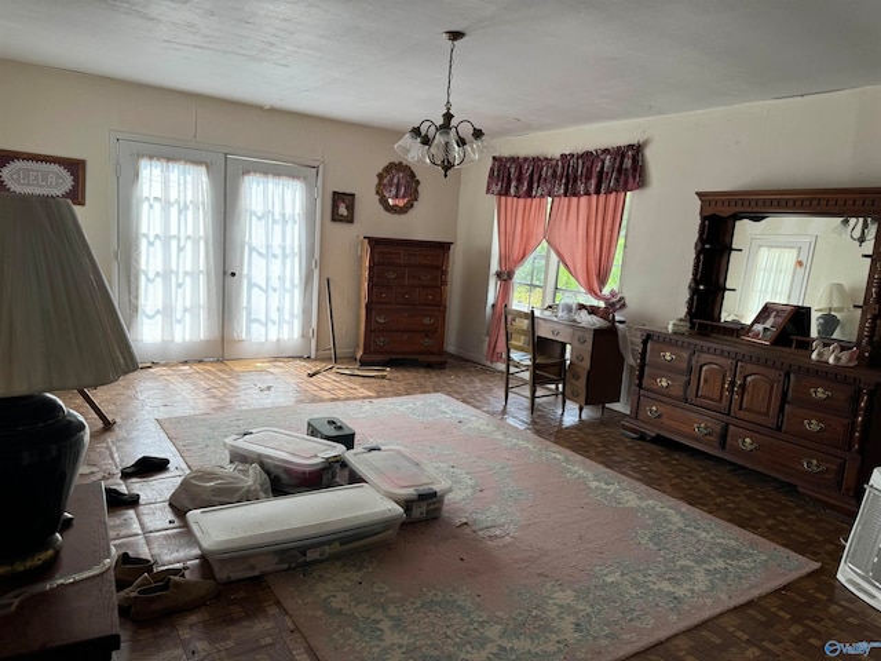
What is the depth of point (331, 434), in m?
3.246
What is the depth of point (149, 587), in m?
2.078
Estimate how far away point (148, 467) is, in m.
3.104
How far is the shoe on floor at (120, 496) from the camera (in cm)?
270.5
